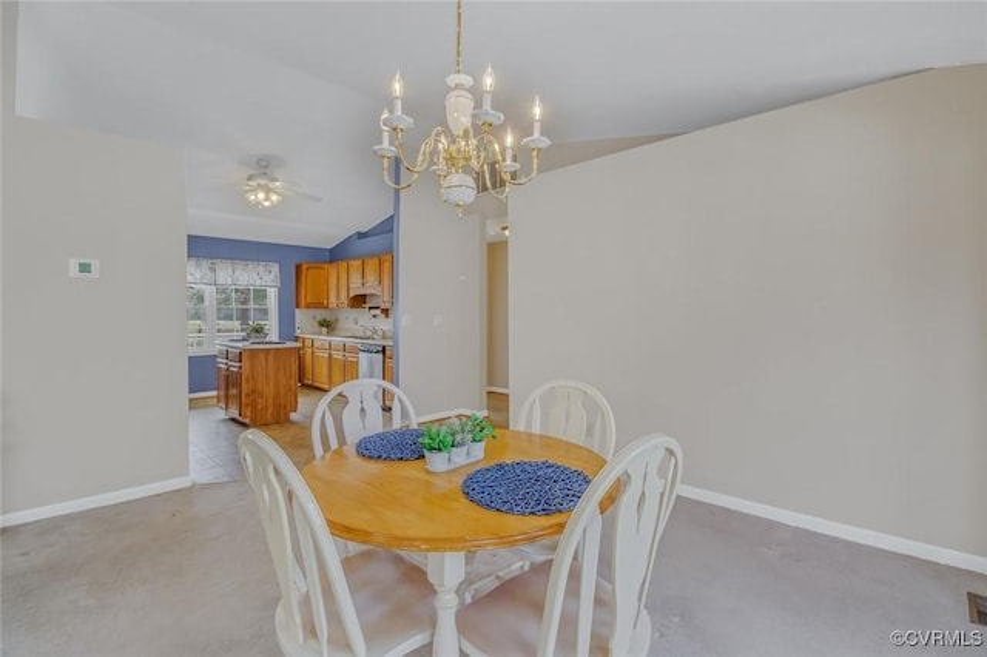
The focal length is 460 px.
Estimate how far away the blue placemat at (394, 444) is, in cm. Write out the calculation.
Edges: (355, 447), (422, 444)
Real size: about 26.1 cm
Size in the image = sqrt((422 - 355)^2 + (447 - 444)^2) = 67 px
Distance = focal length * real size / size in the image = 460 * 26.1 / 67 = 179.2 cm
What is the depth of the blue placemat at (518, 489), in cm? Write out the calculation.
Edges: (460, 486), (588, 486)
Real size: about 39.2 cm
Size in the image = 588 - 460 = 128 px
Distance = focal length * real size / size in the image = 460 * 39.2 / 128 = 140.9 cm
